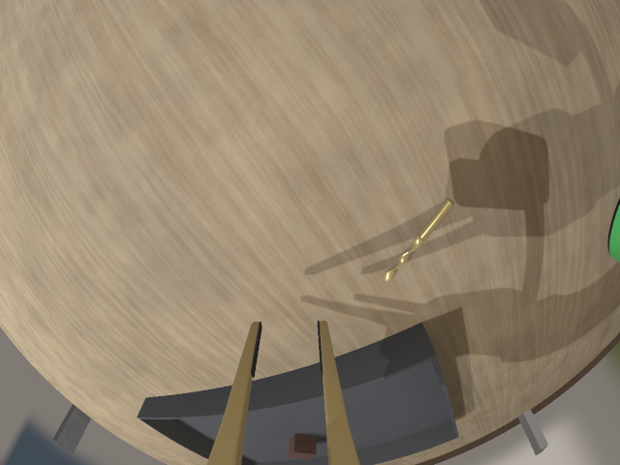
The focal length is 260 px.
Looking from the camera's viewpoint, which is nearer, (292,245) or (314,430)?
(292,245)

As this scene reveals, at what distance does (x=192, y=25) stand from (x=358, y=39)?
0.083 metres

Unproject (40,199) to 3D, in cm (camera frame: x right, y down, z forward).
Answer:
(-21.6, -2.7, 12.7)

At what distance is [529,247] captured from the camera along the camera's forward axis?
14.0 cm

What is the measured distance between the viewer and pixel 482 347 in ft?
0.590

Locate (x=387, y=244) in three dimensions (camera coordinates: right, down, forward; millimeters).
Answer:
(43, 7, 139)

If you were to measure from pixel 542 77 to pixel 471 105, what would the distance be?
6.6 cm

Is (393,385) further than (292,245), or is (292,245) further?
(393,385)

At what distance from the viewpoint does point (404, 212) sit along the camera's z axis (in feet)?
0.432

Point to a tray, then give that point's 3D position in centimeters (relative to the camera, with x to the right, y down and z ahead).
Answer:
[371, 410], at (6.0, 17.4, 21.0)

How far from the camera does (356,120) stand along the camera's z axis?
0.113 meters

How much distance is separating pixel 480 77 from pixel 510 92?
0.075ft

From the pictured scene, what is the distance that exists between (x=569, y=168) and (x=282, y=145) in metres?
0.196

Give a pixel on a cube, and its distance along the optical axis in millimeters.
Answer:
(302, 447), 219 millimeters

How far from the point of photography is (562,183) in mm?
120

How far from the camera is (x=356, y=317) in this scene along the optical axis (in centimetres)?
16.1

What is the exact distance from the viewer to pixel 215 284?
15.1 cm

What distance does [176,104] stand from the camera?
0.109 m

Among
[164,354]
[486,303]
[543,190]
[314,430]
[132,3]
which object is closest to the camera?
[132,3]
